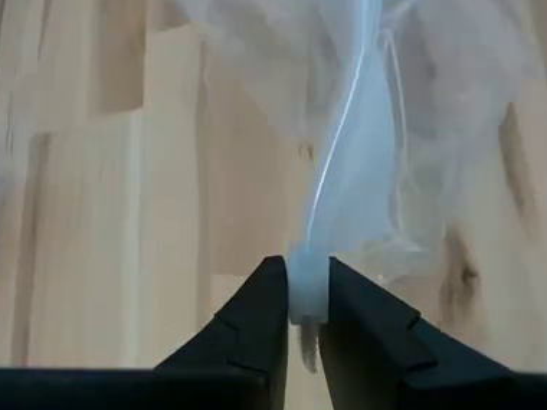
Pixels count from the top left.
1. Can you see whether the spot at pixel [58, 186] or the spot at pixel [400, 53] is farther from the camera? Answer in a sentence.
The spot at pixel [58, 186] lies farther out.
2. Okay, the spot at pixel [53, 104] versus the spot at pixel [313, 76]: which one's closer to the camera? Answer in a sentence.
It's the spot at pixel [313, 76].
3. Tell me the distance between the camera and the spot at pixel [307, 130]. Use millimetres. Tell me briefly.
Approximately 261 millimeters.
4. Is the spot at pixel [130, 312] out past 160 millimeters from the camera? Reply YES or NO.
YES
